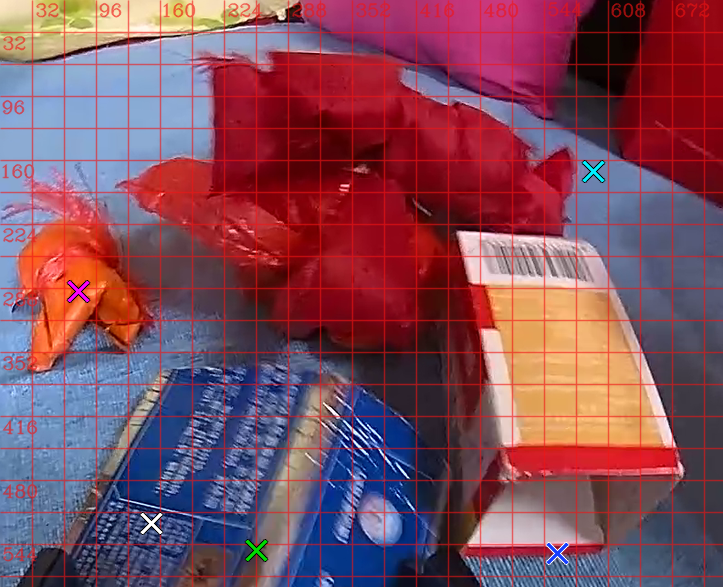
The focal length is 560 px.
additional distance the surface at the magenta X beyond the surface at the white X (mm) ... 65
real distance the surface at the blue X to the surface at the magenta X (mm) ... 169
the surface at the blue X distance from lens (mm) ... 139
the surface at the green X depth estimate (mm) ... 96
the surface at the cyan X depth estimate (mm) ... 368
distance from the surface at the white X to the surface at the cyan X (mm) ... 365
